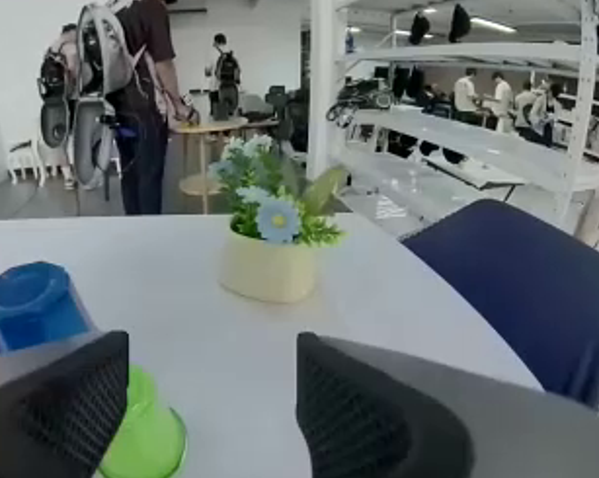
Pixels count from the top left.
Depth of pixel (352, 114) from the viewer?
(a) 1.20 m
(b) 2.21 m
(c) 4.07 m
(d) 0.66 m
(b) 2.21 m
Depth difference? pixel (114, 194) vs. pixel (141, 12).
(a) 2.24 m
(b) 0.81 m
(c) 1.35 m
(c) 1.35 m
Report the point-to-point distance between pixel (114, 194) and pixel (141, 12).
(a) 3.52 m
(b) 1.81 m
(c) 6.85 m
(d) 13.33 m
(b) 1.81 m
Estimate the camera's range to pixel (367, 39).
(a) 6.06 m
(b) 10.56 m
(a) 6.06 m
